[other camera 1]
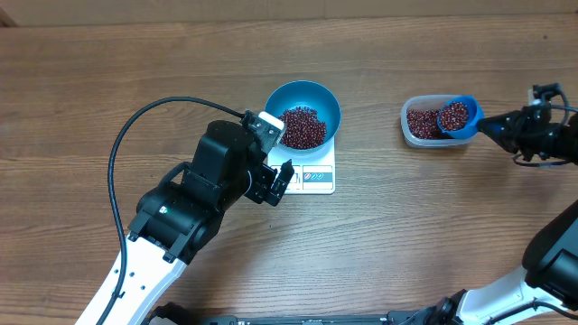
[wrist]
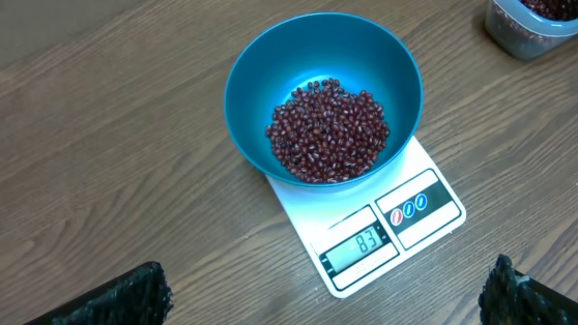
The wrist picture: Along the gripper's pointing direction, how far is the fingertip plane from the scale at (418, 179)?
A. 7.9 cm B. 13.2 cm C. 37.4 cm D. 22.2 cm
D.
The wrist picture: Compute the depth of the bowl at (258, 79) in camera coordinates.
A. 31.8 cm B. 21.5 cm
A.
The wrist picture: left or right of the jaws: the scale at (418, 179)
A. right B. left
A.
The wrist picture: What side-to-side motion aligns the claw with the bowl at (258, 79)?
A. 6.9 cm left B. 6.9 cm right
A.
